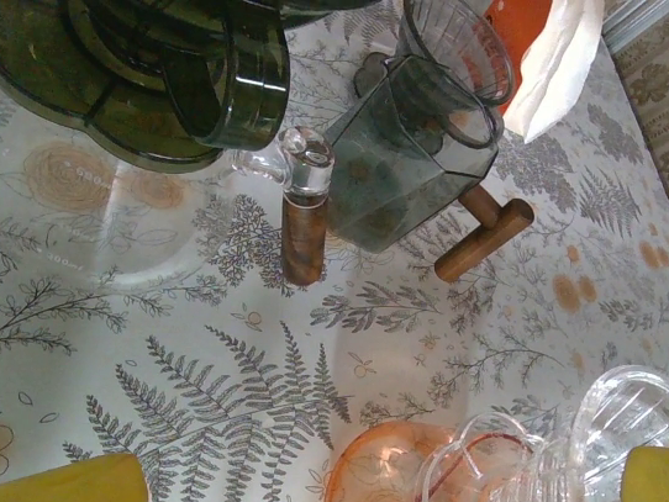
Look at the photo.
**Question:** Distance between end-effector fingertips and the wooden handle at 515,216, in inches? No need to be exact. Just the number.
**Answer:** 9

